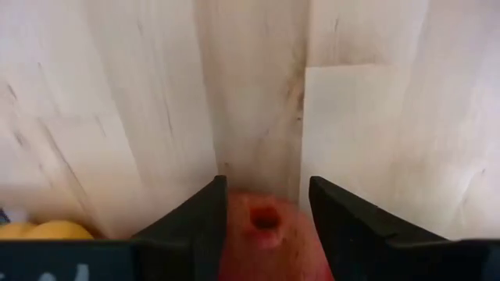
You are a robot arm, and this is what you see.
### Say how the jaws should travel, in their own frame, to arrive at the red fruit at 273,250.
4mm right, then 50mm down, then 15mm forward

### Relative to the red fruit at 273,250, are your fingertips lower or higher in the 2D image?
higher

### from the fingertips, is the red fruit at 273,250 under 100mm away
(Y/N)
Y

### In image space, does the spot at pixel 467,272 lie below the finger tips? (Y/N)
Y

